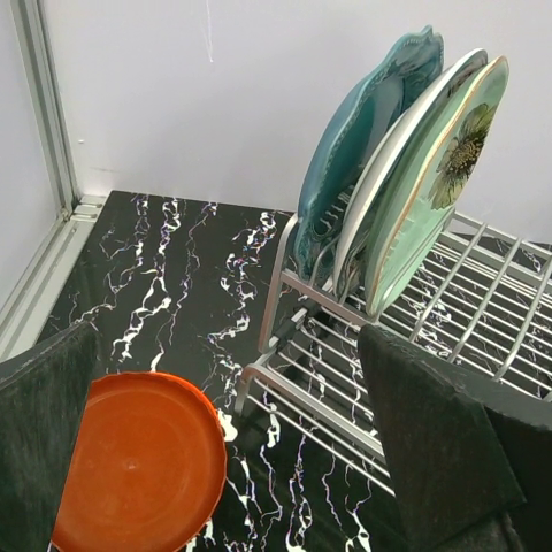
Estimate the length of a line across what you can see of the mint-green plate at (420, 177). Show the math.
True size: about 16.1 cm
Opposite edges: (366, 310), (479, 70)
Size in pixels = sqrt((479 - 366)^2 + (310 - 70)^2) = 265 px
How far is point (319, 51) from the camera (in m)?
0.584
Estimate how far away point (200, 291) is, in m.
0.621
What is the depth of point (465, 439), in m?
0.083
